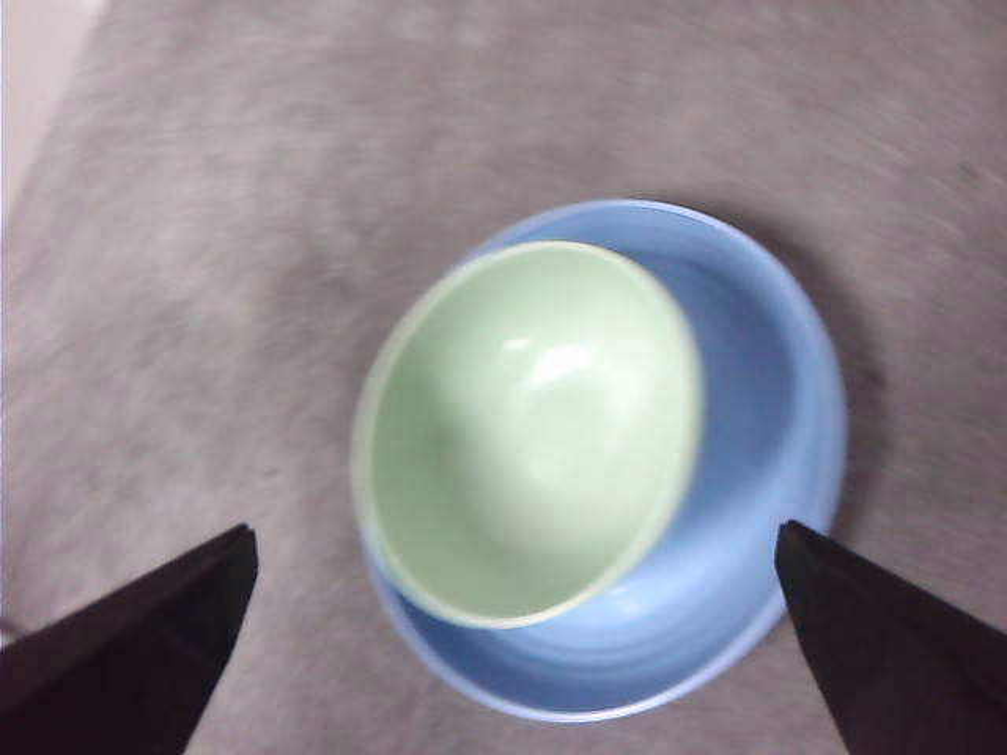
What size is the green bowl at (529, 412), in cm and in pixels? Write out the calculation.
Real size ≈ 13.5 cm
Edges: (527, 244), (527, 623)
Apparent size = 623 - 244 = 379 px
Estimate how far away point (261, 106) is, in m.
0.50
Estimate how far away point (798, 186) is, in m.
0.28
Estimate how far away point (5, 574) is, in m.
0.51
